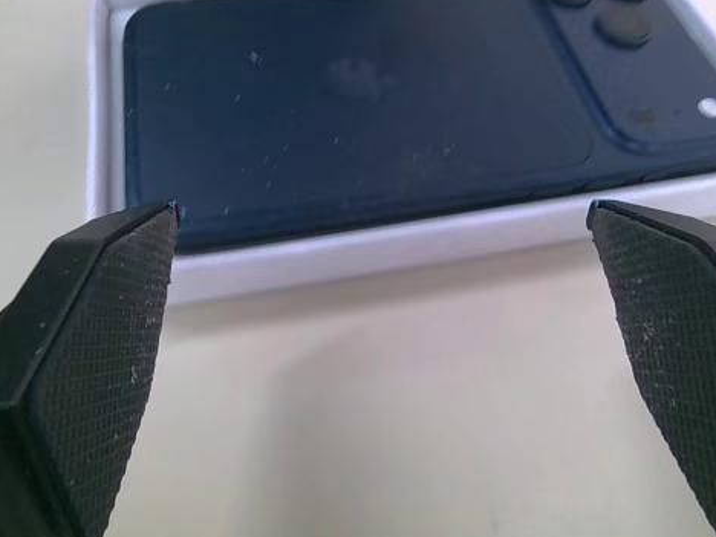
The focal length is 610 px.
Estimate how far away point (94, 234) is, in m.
0.078
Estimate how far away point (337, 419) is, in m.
0.134
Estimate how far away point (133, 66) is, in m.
0.166
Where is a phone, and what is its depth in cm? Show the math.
Pixel: (592, 92)
Edge pixels: (124, 135), (706, 57)
Span in pixels = √((706 - 124)² + (135 - 57)²) = 587 px
Actual span ≈ 16.8 cm
Depth = focal length · actual span / span in pixels = 610 · 16.8 / 587 = 17.5 cm
